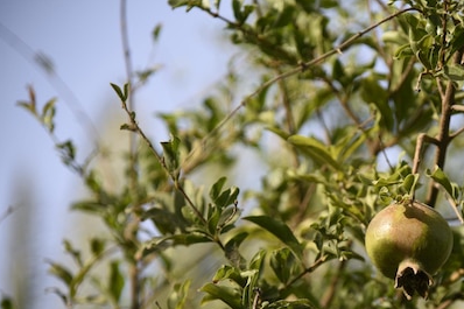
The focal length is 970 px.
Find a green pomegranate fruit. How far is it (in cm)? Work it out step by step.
Location: (409, 245)
Opposite edges: (398, 203), (422, 296)
Apparent span = √((422 − 398)² + (296 − 203)²) = 96 px
Actual span ≈ 7.5 cm
Distance = focal length × actual span / apparent span = 970 × 7.5 / 96 = 75.8 cm
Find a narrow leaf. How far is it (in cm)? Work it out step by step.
Location: (279, 232)
Opposite edges: (246, 216), (302, 250)
Apparent span = √((302 − 246)² + (250 − 216)²) = 66 px
Actual span ≈ 5.7 cm
Distance = focal length × actual span / apparent span = 970 × 5.7 / 66 = 83.8 cm
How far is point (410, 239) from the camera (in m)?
0.738
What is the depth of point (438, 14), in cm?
76.5
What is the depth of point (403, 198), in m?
0.752
